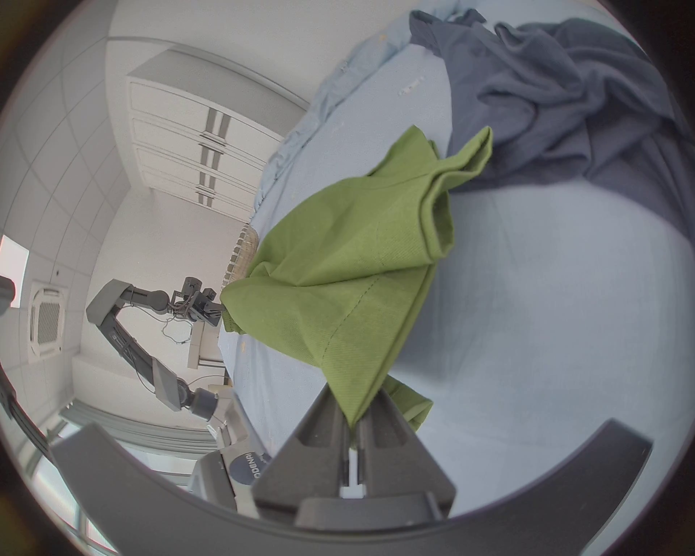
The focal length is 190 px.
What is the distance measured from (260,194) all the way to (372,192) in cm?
113.1

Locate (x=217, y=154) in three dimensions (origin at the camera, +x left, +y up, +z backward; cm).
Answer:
(111.6, 107.1, -123.2)

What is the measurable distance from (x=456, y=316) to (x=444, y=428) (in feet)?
0.208

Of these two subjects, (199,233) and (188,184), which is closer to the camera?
(188,184)

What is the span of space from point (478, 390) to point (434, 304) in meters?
0.054

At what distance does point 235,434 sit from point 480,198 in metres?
0.534

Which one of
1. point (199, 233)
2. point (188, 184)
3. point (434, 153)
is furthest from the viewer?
point (199, 233)

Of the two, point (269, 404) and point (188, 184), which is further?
point (188, 184)

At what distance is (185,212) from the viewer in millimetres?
1987

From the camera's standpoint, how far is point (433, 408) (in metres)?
0.089

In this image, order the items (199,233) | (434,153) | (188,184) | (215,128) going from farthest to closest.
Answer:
(199,233)
(188,184)
(215,128)
(434,153)

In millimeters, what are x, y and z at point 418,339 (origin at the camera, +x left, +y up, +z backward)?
(-45, -38, -109)

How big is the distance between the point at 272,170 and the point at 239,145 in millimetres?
746

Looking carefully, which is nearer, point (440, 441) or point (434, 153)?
point (440, 441)

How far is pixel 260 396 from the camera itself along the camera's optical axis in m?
0.278

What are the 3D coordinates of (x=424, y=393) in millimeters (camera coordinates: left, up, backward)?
(-45, -67, -95)

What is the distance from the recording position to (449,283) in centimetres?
10.4

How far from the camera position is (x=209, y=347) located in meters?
2.636

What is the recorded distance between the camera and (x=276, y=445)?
199mm

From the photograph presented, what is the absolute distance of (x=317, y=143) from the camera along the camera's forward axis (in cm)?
47.5

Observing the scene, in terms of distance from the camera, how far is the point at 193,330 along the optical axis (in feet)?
7.970

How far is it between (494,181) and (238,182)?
2.107m

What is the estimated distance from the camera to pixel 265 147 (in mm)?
1212
